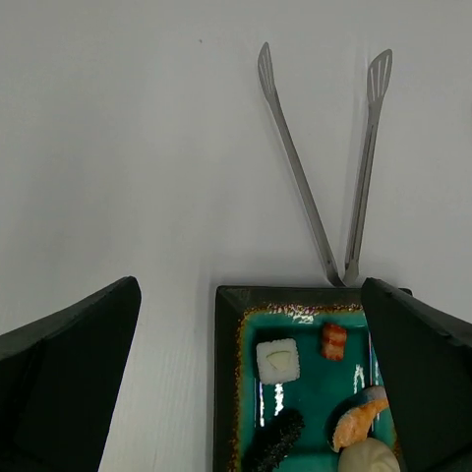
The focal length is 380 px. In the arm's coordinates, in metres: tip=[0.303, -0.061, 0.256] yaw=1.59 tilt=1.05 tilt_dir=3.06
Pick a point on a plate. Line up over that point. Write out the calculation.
Plate: pixel (253, 315)
Spot straight below the gripper: (214, 300)
Offset right in the image ≈ 0.039 m
Offset up in the image ≈ -0.014 m
Image right, in the arm's axes = (cos(yaw), sin(yaw)) = (cos(1.59), sin(1.59)) = (-0.019, 1.000)
Image up, in the arm's axes = (-sin(yaw), cos(yaw)) = (-1.000, -0.019)
Move = offset right × image right + offset up × image up = 0.039 × (-0.019, 1.000) + (-0.014) × (-1.000, -0.019) = (0.013, 0.039) m
New position = tip + move = (0.303, -0.061) + (0.013, 0.039) = (0.316, -0.022) m
Length of the move = √(0.013² + 0.039²) = 0.041 m
Lined up to begin with (within 0.02 m)? 0.041 ≥ 0.02, so no
